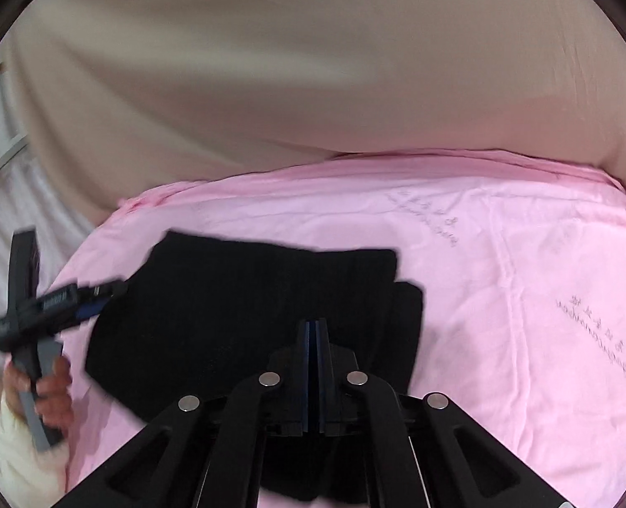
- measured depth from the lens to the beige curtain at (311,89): 9 inches
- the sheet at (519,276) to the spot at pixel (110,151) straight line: 28 inches
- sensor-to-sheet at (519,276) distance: 6 inches
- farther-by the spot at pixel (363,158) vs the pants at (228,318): 4 inches
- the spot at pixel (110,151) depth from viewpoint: 16 inches
